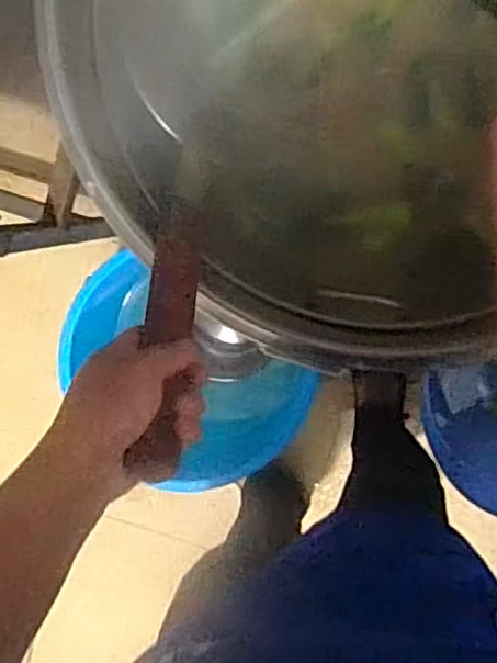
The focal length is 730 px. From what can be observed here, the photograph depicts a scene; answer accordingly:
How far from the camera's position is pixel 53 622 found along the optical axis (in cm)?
140.2

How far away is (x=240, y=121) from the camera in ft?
2.528

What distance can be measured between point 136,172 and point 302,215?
24.1 centimetres

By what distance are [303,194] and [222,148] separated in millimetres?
101

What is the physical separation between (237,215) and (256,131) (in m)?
0.094

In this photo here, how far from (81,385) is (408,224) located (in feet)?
1.528

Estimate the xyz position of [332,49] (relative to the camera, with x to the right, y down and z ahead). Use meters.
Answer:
(0.092, -0.302, 0.750)

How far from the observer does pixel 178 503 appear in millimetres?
1477

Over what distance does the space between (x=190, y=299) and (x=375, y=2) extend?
1.377 feet

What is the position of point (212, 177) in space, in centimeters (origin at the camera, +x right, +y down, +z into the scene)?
(-3.7, -16.9, 77.9)

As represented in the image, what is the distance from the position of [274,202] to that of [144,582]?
933mm

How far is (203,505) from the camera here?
1486 mm

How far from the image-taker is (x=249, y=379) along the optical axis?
105.6 cm

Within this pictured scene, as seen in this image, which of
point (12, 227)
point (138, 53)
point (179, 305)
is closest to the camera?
point (179, 305)

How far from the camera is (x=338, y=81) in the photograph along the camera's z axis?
760mm

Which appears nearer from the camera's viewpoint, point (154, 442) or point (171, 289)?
point (154, 442)

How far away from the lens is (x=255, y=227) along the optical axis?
79.5 centimetres

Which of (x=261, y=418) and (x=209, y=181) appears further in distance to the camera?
(x=261, y=418)

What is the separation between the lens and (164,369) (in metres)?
0.436

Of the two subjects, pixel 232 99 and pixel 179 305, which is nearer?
pixel 179 305

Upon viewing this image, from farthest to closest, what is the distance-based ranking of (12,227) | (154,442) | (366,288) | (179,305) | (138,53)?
(12,227)
(366,288)
(138,53)
(179,305)
(154,442)

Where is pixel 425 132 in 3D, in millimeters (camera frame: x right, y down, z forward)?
(189, -214, 748)

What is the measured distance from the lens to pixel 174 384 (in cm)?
43.8
